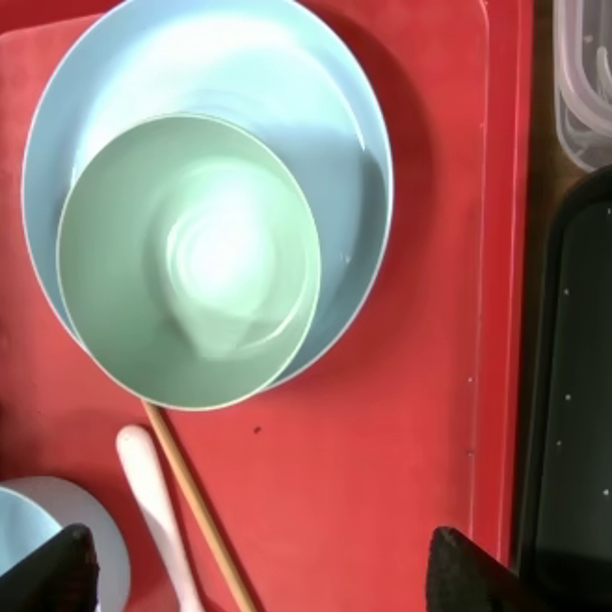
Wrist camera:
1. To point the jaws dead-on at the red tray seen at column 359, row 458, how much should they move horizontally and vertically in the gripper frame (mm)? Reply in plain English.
You'd move 45 mm to the right and 98 mm down.
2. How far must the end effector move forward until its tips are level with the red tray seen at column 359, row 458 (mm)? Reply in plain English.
Approximately 160 mm.
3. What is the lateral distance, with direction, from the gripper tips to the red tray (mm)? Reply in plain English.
For the red tray: 45 mm to the right.
